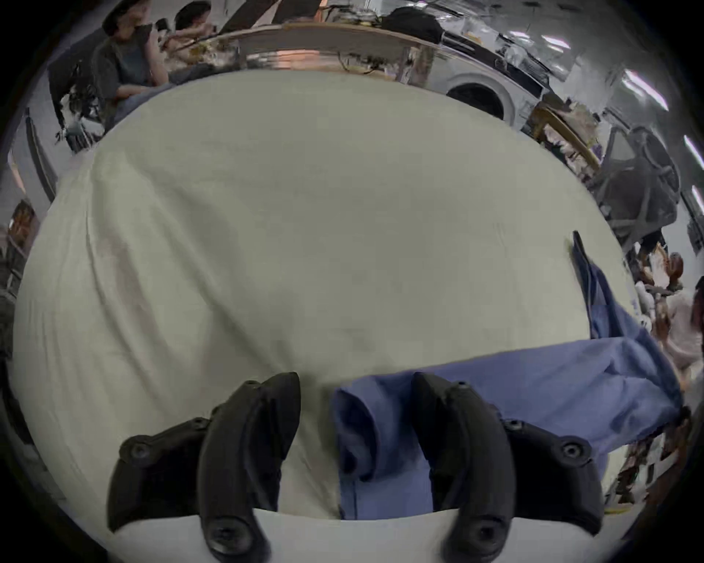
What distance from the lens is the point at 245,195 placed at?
131 millimetres

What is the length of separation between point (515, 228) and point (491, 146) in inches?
8.71

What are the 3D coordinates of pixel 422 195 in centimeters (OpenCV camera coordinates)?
(5.7, -7.1, 15.6)

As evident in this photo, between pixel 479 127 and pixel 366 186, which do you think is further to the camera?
pixel 479 127

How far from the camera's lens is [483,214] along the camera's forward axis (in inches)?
6.39

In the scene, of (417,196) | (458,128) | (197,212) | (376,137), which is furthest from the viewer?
(458,128)

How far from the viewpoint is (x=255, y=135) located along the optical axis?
16.9cm

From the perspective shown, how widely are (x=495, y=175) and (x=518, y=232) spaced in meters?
0.098

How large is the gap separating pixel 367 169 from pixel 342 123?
0.099 meters

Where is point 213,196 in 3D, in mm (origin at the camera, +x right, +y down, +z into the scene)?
(-105, -65, 127)

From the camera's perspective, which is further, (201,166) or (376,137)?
(376,137)

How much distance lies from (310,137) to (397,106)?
8.10 inches

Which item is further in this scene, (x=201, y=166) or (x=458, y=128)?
(x=458, y=128)

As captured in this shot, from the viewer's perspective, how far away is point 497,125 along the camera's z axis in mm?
377

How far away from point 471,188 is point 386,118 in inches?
6.09

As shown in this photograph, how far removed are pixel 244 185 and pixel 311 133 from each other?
9.8 cm

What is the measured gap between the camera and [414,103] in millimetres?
293

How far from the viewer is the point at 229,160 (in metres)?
0.147

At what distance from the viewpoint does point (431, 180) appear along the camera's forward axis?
168mm

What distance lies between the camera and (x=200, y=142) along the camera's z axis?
0.519ft

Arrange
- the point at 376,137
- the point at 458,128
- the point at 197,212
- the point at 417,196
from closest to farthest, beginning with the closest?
the point at 197,212
the point at 417,196
the point at 376,137
the point at 458,128

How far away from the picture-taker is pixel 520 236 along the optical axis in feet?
0.527

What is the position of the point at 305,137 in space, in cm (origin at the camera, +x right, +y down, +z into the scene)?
(-4.7, -14.4, 17.3)
